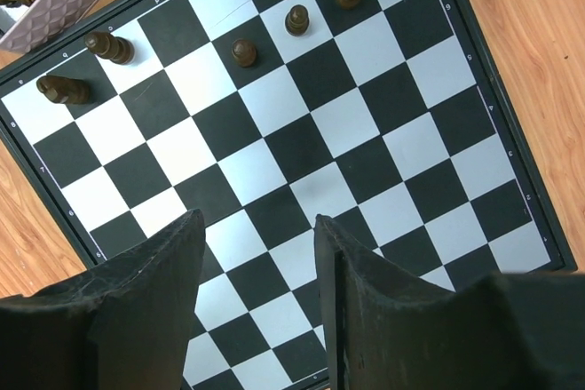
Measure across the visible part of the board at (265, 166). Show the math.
Actual span ≈ 31.3 cm
Edge pixels: (78, 252), (493, 64)
Apparent span = sqrt((493 - 78)^2 + (252 - 64)^2) = 456 px
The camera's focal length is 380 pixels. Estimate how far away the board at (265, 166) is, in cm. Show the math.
Distance = focal length * actual span / apparent span = 380 * 31.3 / 456 = 26.1 cm
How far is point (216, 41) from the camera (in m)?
0.247
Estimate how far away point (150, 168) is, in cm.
26.2
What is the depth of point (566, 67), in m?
0.271
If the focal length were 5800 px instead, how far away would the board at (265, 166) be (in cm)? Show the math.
Distance = focal length * actual span / apparent span = 5800 * 31.3 / 456 = 398.1 cm
